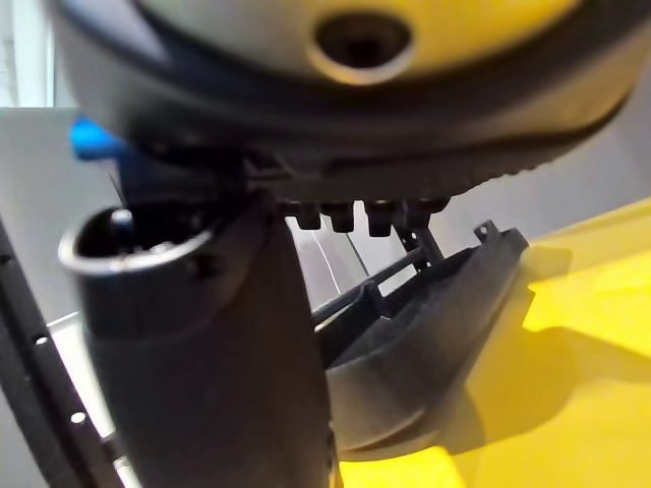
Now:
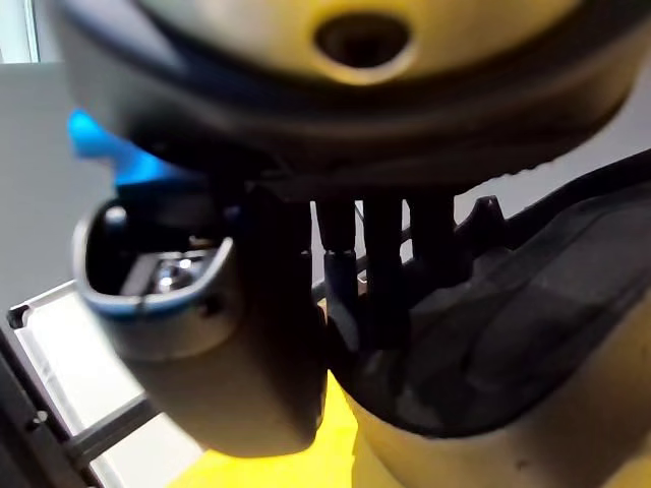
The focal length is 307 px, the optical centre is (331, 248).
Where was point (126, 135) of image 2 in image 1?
on the gripper
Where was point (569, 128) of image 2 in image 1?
on the gripper
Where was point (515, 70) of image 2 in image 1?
on the gripper
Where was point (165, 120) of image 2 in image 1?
on the gripper
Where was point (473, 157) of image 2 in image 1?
on the gripper
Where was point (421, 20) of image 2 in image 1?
on the gripper
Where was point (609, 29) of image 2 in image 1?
on the gripper
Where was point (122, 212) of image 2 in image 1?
on the gripper
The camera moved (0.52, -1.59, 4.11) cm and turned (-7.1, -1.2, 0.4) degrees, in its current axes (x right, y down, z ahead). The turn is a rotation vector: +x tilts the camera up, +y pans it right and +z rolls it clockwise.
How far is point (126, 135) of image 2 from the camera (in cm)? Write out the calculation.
Match in image 1: it moves with the camera, so can't triangulate
Estimated depth ~ 5.3 cm
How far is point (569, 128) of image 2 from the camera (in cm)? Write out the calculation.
Match in image 1: it moves with the camera, so can't triangulate
Estimated depth ~ 6.0 cm
